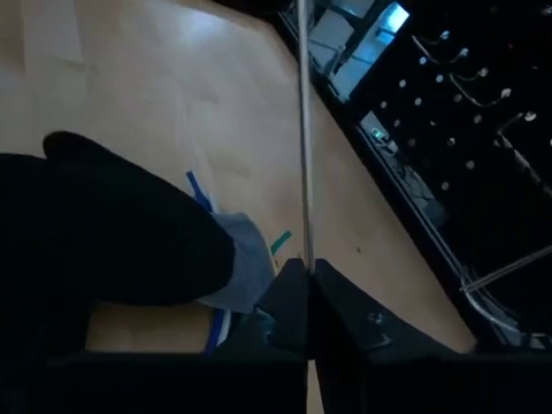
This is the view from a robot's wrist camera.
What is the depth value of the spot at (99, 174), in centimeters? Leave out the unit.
20.5

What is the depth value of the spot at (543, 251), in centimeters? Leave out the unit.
32.0

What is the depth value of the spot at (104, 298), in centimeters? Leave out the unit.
16.9

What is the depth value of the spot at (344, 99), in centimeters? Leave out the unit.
50.4

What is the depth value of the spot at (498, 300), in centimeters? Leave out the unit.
34.4

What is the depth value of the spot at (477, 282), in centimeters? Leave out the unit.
35.0

